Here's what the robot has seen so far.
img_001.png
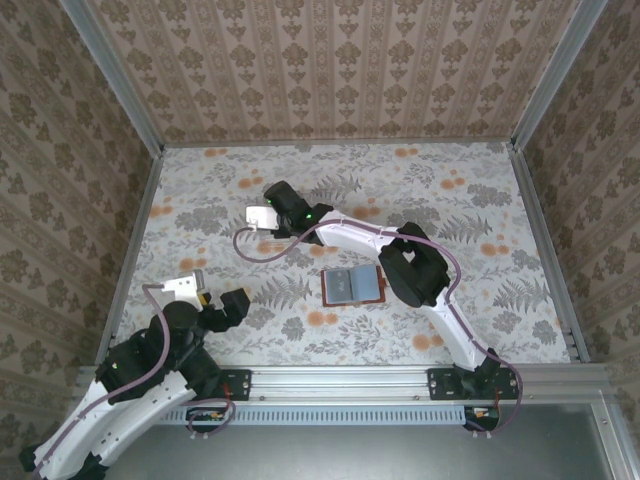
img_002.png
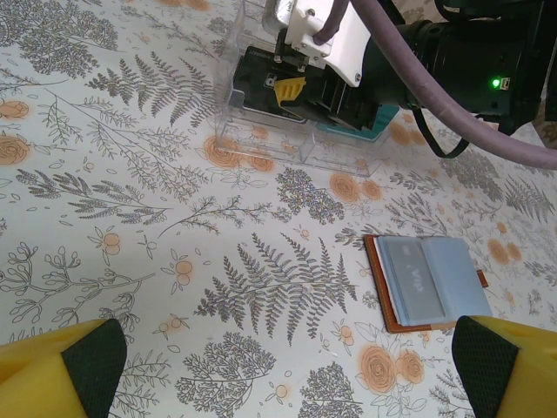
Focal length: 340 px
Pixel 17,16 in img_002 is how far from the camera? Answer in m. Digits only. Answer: 0.311
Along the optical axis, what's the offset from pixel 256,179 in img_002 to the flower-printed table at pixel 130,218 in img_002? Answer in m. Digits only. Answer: -0.075
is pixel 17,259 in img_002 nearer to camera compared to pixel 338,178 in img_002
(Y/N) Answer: Y
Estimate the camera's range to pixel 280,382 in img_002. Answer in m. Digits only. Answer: 0.261
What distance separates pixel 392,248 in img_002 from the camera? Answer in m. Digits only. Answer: 0.368
